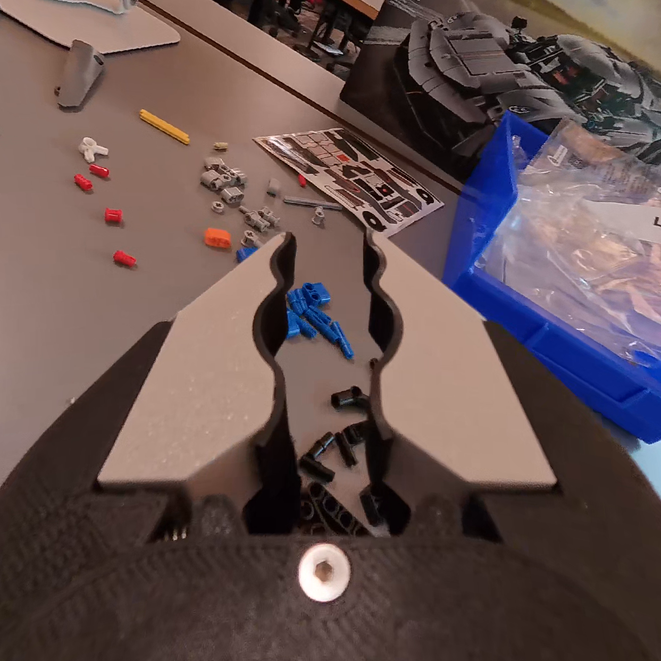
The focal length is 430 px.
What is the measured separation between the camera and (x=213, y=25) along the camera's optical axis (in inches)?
20.24

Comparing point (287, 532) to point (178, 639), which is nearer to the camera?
point (178, 639)

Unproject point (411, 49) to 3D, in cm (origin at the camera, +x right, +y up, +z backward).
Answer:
(9.9, 34.0, -47.7)

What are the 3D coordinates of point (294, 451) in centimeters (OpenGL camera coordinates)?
(-1.5, -5.1, -19.4)

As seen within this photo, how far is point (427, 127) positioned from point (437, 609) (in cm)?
56.3

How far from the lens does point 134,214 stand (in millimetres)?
243

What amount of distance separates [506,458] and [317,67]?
671mm

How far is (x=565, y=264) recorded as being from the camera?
0.989 ft

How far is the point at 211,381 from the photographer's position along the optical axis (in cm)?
8.0

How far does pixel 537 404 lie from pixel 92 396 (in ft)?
0.258

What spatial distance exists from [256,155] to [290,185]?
4.3 centimetres

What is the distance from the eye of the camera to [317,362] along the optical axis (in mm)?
237

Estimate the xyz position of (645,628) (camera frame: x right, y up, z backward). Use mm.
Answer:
(36, -33, -53)

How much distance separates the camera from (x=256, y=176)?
328 millimetres

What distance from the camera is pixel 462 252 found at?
0.314 m

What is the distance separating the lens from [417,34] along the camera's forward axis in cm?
46.6

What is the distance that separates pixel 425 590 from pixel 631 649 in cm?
2.1

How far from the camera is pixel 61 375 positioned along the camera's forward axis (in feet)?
0.567

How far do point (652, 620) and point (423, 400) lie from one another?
38 mm
